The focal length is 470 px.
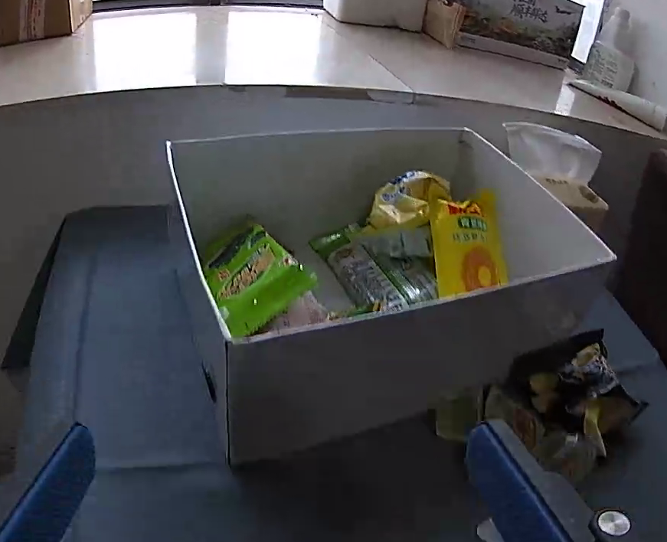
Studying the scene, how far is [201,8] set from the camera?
0.77 meters

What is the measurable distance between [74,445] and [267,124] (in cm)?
41.3

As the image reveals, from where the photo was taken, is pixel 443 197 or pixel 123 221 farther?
pixel 123 221

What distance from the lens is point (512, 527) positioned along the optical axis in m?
0.08

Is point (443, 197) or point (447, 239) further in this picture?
point (443, 197)

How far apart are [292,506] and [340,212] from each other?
264mm

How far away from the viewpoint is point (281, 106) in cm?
44.9

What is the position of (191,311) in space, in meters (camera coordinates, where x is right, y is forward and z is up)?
(-0.103, 0.329, -0.029)

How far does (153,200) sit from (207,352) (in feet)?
0.90

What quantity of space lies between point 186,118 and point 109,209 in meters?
0.13

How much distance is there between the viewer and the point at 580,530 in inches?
2.61

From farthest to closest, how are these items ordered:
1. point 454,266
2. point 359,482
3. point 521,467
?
point 454,266 → point 359,482 → point 521,467

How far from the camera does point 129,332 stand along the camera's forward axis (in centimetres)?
33.8

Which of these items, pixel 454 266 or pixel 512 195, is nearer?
pixel 454 266

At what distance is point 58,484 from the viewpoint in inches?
3.10

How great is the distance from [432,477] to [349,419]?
71 millimetres

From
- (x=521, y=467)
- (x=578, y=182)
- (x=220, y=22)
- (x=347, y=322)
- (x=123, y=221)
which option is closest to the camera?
(x=521, y=467)

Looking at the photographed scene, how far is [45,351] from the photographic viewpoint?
1.014 feet

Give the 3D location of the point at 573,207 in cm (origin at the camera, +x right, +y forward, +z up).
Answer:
(26.1, 46.1, 7.0)

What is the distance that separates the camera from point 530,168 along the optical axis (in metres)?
0.47

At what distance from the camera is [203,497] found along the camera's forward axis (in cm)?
25.2

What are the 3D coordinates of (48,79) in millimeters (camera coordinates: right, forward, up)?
(-302, 412, 213)

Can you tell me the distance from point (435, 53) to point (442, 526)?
0.66 meters
